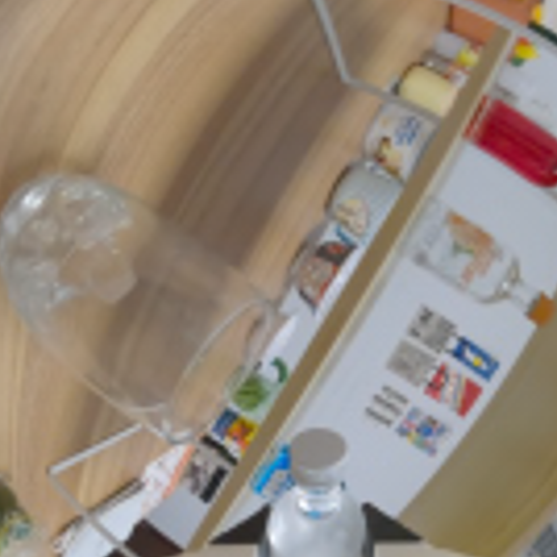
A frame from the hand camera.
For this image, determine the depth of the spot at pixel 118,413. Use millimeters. 339
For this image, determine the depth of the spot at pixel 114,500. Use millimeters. 392
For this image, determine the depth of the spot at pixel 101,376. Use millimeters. 103
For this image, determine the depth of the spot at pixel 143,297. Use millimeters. 100
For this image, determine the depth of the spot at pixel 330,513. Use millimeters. 91
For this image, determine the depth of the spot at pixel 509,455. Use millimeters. 212
